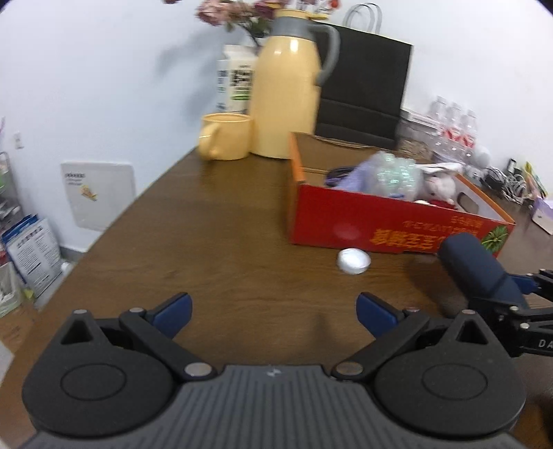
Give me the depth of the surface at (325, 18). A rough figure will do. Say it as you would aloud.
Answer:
thirty-six centimetres
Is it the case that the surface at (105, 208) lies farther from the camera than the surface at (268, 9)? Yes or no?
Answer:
yes
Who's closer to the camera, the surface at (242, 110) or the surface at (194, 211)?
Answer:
the surface at (194, 211)
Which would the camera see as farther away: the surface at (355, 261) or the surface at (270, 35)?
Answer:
the surface at (270, 35)
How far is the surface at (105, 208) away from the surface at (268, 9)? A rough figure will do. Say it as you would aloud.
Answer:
ninety-six centimetres
